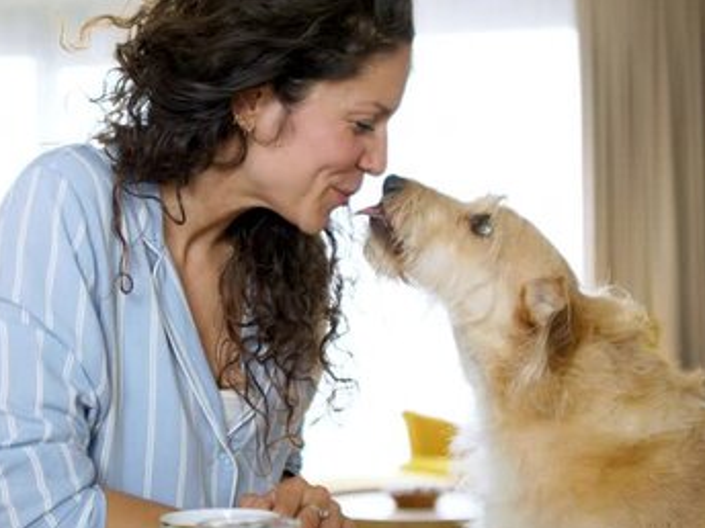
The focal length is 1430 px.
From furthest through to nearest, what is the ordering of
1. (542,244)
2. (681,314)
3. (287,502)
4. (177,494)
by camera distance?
1. (681,314)
2. (542,244)
3. (177,494)
4. (287,502)

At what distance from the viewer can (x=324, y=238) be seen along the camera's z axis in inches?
79.8

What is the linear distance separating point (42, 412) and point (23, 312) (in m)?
0.11

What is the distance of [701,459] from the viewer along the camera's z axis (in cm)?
188

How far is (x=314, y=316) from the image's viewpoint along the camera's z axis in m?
1.88

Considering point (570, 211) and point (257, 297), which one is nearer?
point (257, 297)

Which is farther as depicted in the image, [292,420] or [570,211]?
[570,211]

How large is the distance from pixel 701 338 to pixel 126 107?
5374 mm

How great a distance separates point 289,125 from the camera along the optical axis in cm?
167

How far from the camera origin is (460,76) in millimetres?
7219

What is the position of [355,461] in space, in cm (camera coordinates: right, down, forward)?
(1, 101, 732)

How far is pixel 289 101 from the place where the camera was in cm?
166

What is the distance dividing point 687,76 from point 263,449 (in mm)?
5432

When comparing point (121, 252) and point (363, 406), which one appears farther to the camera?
point (363, 406)

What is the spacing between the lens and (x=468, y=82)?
722 centimetres

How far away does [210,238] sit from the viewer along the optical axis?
1.82 metres

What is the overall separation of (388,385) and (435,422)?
1.55 meters

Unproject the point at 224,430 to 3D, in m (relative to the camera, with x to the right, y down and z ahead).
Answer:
(-0.15, 0.20, 1.70)

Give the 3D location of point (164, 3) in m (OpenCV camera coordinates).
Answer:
(-0.22, -0.31, 1.69)

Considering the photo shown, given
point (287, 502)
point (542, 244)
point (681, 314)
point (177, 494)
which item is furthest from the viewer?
point (681, 314)

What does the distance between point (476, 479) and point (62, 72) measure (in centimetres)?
592

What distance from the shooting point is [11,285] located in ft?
4.90

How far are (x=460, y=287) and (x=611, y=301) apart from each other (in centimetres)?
22
